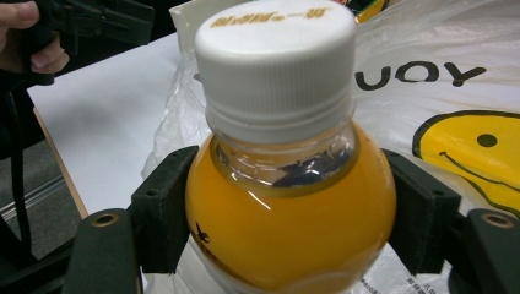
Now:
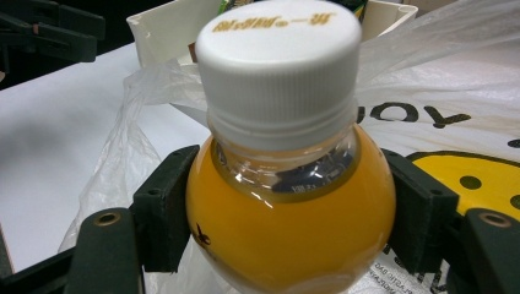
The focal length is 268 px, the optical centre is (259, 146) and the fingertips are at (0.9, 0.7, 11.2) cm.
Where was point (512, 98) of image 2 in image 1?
out of view
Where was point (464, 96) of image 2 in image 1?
[480, 48]
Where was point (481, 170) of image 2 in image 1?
[497, 128]
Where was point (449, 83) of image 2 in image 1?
[467, 37]
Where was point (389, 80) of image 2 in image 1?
[413, 38]
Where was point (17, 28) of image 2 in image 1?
[89, 13]
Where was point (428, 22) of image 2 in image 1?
out of view
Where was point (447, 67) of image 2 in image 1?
[464, 22]
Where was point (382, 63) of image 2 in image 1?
[408, 22]
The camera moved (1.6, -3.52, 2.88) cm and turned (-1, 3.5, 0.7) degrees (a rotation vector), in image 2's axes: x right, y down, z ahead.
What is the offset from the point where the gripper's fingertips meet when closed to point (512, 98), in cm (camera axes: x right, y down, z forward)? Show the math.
Same point in image 1: out of view, so can't triangulate
Depth ≈ 12.2 cm
Right of the camera = (x − centre x) × depth ÷ focal length = (512 − 259) × 12.2 ÷ 268 = 11.5 cm
Down from the camera = (y − centre y) × depth ÷ focal length = (98 − 146) × 12.2 ÷ 268 = -2.2 cm
From the fingertips = (right, down, depth) − fingertips = (11.5, -2.2, 12.2) − (0.9, 0.7, 11.2) = (10.6, -2.9, 1.0) cm
Between the fingers? no
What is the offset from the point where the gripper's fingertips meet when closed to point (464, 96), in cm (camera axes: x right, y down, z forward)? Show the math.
Same point in image 1: (480, 48)
Lens distortion: small
Corrected for the turn = (480, 48) rotated by (1, -3.5, -0.7) degrees = (454, 45)
Shift in y = 45 − 96 = -51 px
Pixels from centre = 45 − 146 = -101 px
Depth = (focal length × move down − pixels from centre × move ahead) ÷ shift = (268 × (-3.52) − (-101) × 2.88) ÷ (-51) = (-943.36 − (-290.88)) ÷ (-51) = -652.48 ÷ (-51) = 12.8 cm
Right of the camera = (x − centre x) × depth ÷ focal length = (464 − 259) × 12.8 ÷ 268 = 9.8 cm
Down from the camera = (y − centre y) × depth ÷ focal length = (96 − 146) × 12.8 ÷ 268 = -2.4 cm
From the fingertips = (right, down, depth) − fingertips = (9.8, -2.4, 12.8) − (0.9, 0.7, 11.2) = (8.9, -3.1, 1.6) cm
Between the fingers? no
